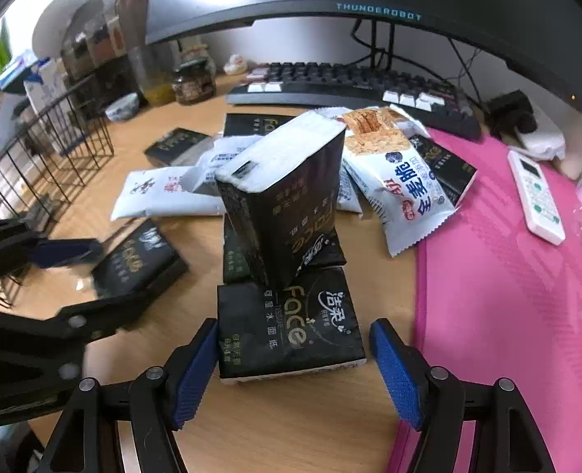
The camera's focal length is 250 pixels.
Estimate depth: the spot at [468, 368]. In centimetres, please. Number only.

9.4

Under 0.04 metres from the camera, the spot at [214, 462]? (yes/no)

no

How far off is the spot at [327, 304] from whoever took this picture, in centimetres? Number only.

10.8

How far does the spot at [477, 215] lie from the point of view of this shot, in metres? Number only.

0.154

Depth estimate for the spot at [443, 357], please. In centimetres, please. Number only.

10.1

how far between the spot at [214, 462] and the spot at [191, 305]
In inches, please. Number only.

3.5

